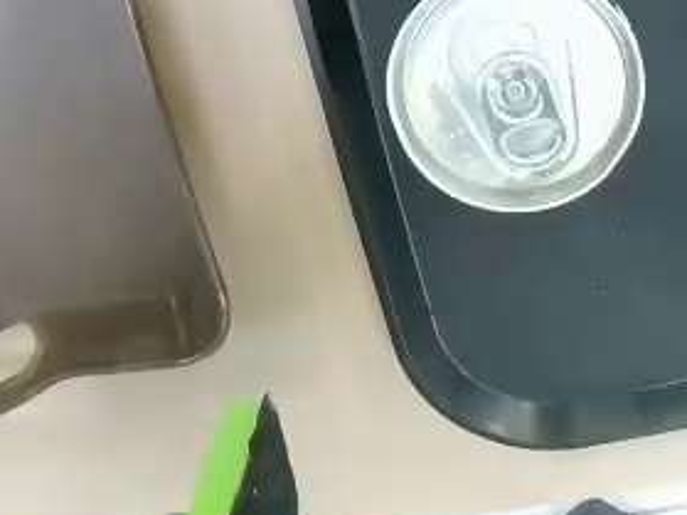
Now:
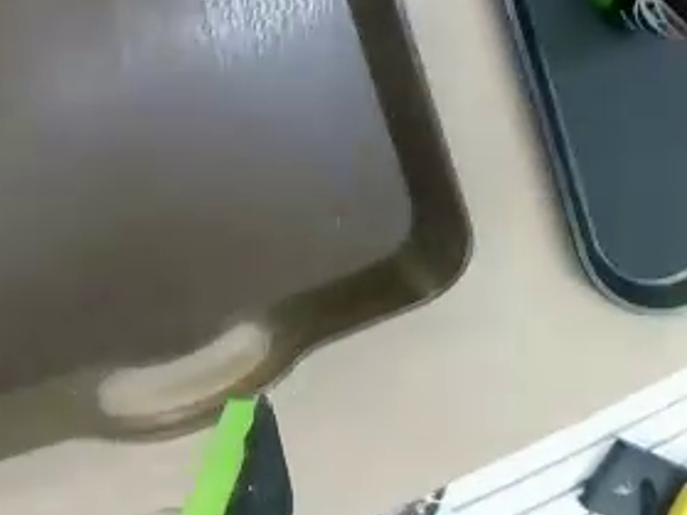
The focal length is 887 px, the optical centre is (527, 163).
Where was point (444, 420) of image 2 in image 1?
hidden
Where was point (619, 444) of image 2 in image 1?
[590, 503]
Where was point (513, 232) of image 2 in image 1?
[327, 298]
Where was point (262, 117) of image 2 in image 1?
[27, 114]
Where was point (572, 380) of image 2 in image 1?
[408, 477]
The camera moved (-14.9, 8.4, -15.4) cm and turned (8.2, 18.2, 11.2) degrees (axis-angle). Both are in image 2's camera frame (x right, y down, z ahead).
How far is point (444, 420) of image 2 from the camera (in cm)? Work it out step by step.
In image 1: hidden, so can't triangulate
Depth ≈ 43.8 cm
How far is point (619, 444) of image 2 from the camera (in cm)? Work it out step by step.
In image 1: (590, 503)
Lens distortion: too large to triangulate
Depth ≈ 65.6 cm
